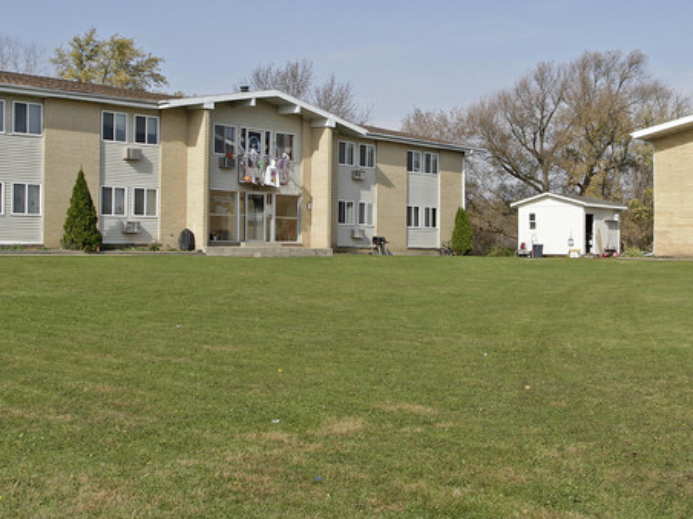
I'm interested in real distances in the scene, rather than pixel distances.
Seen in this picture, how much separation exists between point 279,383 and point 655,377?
3.83m

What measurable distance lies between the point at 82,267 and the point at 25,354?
13856 millimetres

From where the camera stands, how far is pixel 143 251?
3719 cm

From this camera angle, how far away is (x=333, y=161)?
4470 centimetres

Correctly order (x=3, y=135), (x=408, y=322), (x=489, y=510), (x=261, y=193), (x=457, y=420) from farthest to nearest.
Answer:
1. (x=261, y=193)
2. (x=3, y=135)
3. (x=408, y=322)
4. (x=457, y=420)
5. (x=489, y=510)

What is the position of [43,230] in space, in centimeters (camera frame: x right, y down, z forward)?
(-1052, -109, 3629)

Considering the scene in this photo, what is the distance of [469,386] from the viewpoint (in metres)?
9.65

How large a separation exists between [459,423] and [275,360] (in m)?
3.53

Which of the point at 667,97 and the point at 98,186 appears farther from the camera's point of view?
the point at 667,97

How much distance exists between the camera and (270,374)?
10195mm

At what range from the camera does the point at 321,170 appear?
43.9 m

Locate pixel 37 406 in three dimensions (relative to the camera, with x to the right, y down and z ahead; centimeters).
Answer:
(-250, 118, 858)

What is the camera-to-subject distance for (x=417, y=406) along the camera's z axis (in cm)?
862

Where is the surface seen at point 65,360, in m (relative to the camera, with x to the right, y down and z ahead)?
(-2.92, 1.04, 10.94)

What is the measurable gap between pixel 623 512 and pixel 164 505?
8.48 feet

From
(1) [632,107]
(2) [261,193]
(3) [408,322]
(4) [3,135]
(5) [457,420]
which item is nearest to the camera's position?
(5) [457,420]

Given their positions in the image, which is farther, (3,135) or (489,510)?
(3,135)

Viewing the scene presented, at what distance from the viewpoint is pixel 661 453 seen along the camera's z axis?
7008 mm

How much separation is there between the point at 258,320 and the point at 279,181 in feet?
91.2

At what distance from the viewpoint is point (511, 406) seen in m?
8.72

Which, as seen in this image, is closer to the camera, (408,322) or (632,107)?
(408,322)

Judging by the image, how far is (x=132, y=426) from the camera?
25.7ft

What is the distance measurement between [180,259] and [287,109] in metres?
13.8
